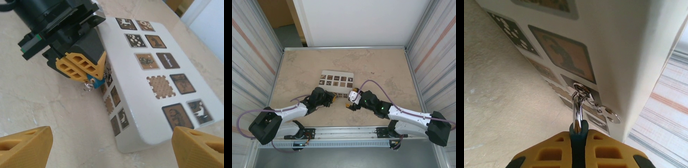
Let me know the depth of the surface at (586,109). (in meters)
about 0.121 m
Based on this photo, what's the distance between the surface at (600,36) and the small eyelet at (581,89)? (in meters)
about 0.045 m
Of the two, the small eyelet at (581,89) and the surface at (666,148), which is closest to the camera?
the small eyelet at (581,89)
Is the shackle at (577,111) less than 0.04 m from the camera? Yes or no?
no
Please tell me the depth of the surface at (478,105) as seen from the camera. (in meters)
about 0.101 m
